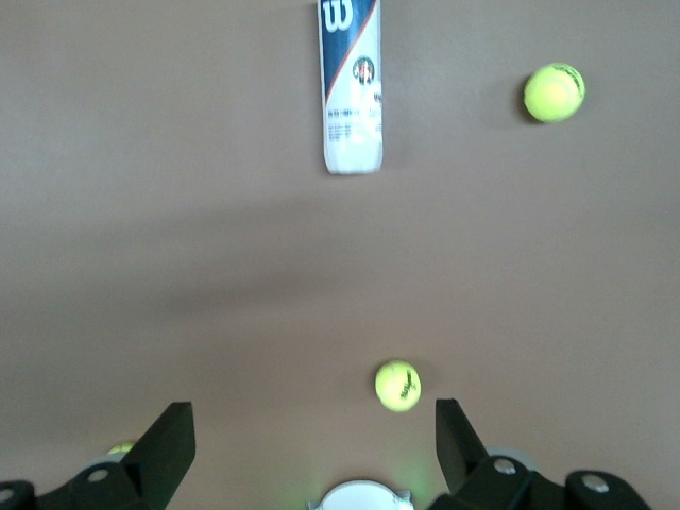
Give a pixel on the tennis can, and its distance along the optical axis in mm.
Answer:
[351, 96], 475 mm

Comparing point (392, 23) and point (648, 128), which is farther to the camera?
point (648, 128)

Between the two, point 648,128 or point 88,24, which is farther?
point 648,128

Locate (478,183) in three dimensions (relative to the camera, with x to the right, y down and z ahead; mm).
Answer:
(188, -101, 567)

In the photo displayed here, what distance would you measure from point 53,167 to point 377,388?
1.806ft

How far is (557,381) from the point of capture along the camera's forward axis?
656 mm

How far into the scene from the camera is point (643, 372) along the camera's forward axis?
25.68 inches

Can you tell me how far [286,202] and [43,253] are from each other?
361 millimetres

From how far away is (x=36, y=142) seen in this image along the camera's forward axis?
0.54 metres

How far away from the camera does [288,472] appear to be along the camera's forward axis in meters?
0.70

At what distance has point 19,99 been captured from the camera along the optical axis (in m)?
0.53

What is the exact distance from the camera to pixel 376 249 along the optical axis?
59.1 cm

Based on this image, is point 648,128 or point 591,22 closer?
point 591,22

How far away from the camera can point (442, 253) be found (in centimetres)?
59.4

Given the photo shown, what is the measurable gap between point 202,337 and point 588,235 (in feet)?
1.94

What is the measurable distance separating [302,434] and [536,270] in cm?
45.2

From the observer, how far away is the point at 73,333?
0.62m

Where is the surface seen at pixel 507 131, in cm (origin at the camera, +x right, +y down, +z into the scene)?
(22.1, -16.8, 54.8)
